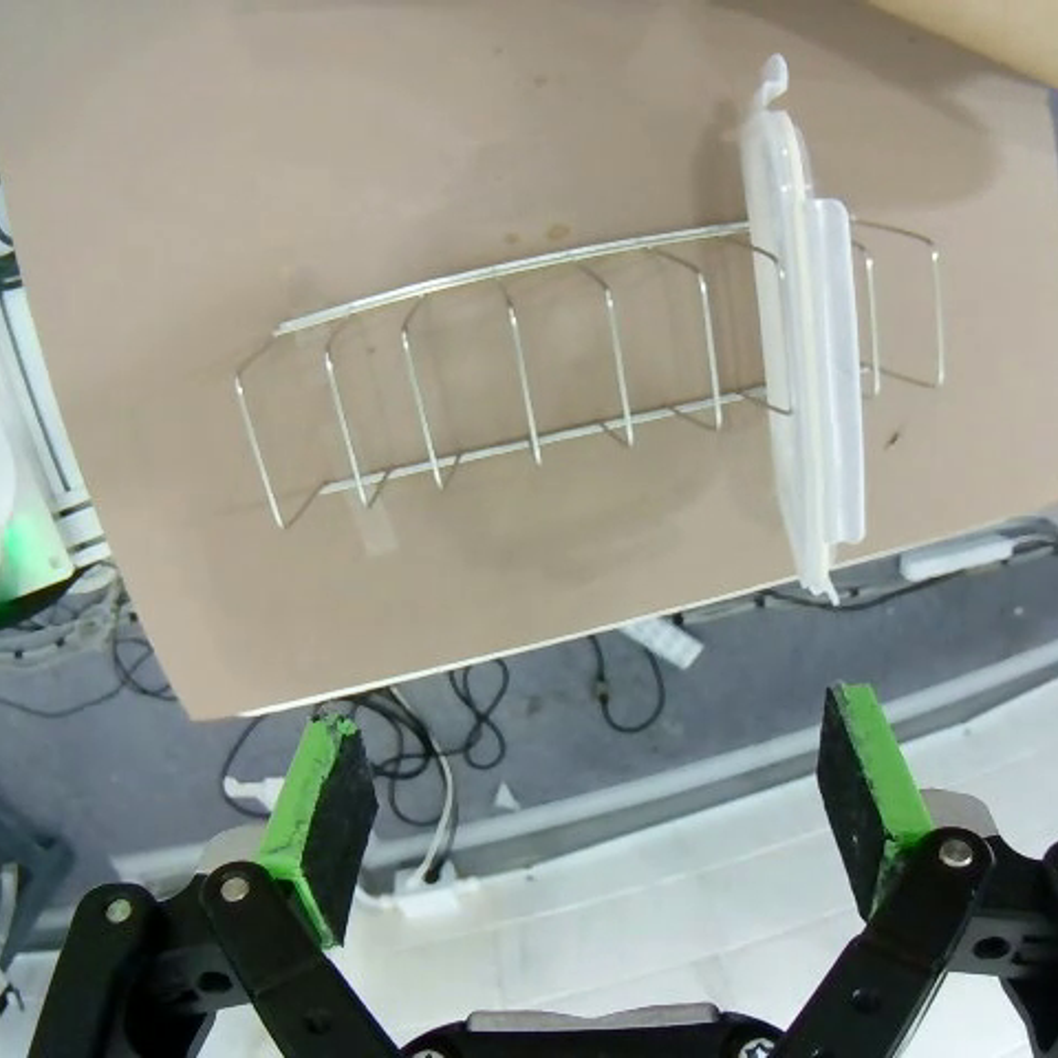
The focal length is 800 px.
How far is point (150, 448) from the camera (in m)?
0.39
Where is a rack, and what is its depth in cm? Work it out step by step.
Position in the image: (704, 413)
Edge pixels: (493, 264), (538, 464)
Size in pixels = √((538 − 493)² + (464 − 264)²) = 205 px
Real size ≈ 10.8 cm
Distance from the camera = focal length × real size ÷ size in pixels = 800 × 10.8 ÷ 205 = 42.1 cm
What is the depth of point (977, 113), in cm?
38.9
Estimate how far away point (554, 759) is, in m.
1.71
